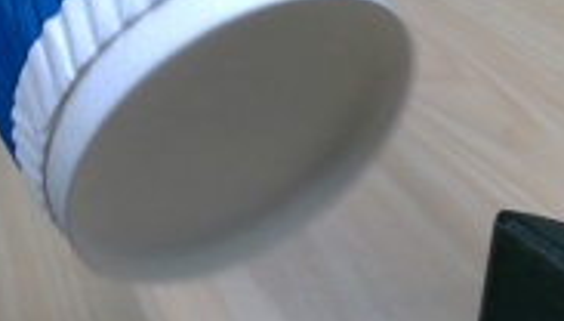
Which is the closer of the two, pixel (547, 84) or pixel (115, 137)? Pixel (115, 137)
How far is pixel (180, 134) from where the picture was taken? ~9.3 centimetres
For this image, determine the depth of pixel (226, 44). ~8.7 centimetres
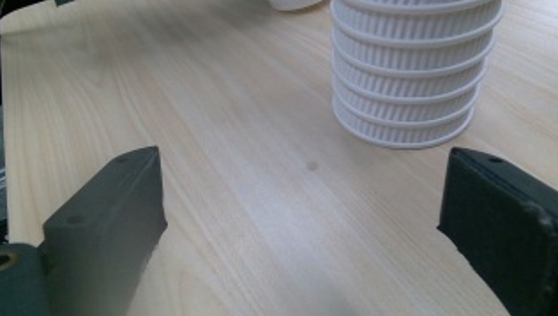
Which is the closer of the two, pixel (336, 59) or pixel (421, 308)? Pixel (421, 308)
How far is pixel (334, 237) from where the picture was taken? ~17.0 centimetres
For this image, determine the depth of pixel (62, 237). ~6.3 centimetres
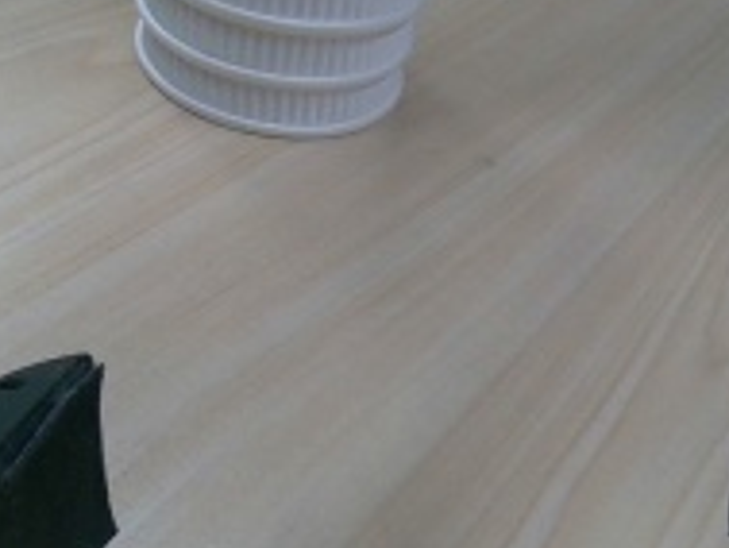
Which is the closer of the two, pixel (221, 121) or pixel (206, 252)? Pixel (206, 252)
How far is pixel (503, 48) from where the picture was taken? ~29.1 centimetres
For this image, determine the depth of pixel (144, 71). ~23.4 centimetres
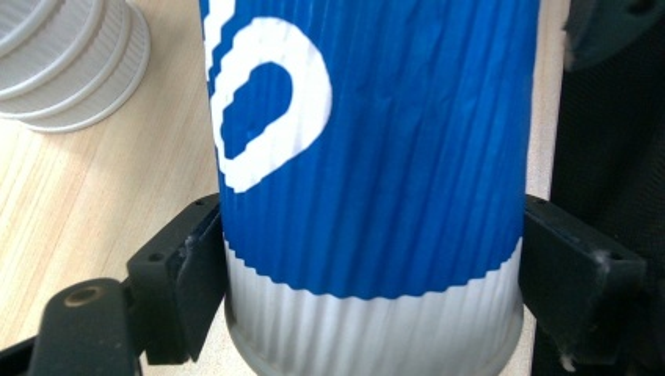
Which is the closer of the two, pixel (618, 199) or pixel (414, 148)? Pixel (414, 148)
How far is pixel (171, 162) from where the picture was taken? ~14.8 centimetres
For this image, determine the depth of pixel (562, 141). ~14.4 centimetres
